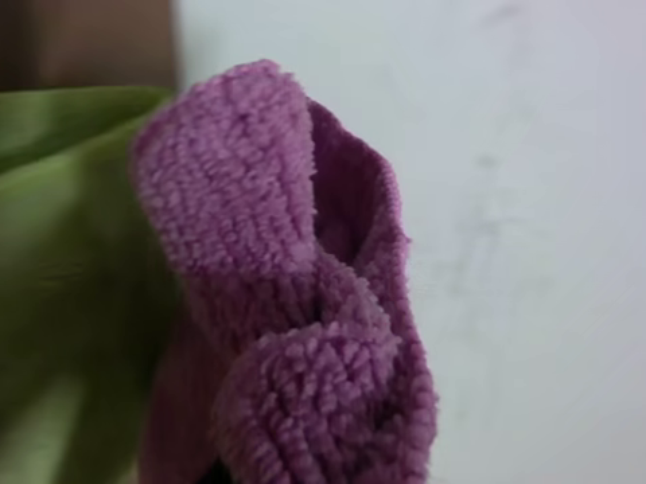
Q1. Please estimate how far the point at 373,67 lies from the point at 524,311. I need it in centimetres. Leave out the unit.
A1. 15.4

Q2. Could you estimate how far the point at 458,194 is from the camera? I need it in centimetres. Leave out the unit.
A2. 22.0

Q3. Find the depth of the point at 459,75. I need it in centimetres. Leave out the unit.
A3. 19.5

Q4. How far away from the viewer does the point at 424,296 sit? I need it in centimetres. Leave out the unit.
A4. 25.0

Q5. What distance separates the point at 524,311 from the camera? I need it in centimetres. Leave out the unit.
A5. 24.6

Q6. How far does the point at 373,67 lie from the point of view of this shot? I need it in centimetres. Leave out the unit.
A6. 19.8

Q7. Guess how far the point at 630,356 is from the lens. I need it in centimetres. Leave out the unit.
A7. 25.3

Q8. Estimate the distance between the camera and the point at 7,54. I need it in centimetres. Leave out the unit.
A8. 11.3

